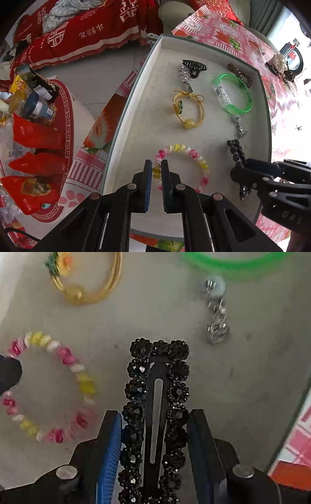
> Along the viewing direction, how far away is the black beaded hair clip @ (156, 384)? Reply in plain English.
That's 13.0 centimetres.
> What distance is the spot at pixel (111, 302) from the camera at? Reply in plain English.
It's about 16.0 centimetres away.
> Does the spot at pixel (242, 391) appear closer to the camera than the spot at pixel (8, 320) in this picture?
Yes.
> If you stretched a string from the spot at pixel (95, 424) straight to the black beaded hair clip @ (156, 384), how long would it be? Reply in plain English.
roughly 5.6 centimetres
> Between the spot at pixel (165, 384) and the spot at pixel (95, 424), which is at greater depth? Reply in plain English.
Farther: the spot at pixel (95, 424)
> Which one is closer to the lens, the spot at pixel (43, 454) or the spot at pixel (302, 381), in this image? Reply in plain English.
The spot at pixel (302, 381) is nearer the lens.
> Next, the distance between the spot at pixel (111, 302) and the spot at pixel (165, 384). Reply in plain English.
Estimated: 6.5 centimetres.
